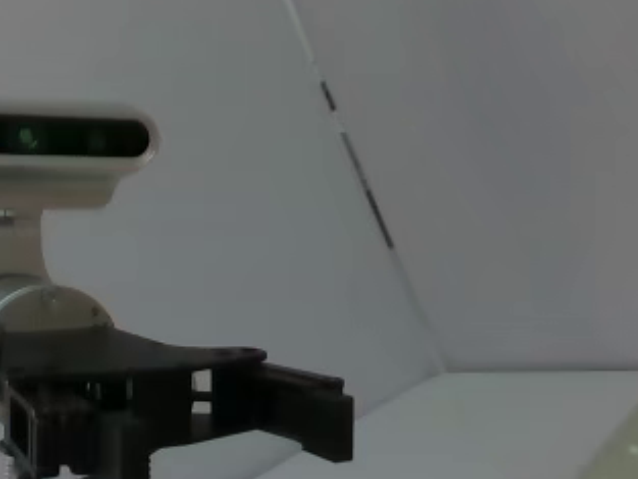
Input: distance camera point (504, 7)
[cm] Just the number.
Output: 82.8
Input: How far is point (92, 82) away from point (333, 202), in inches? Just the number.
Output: 9.0
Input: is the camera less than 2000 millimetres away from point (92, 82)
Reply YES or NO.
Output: YES
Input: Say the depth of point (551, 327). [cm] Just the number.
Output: 92.6
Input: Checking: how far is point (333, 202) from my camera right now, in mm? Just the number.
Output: 1054
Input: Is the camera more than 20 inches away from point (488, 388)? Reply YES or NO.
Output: YES
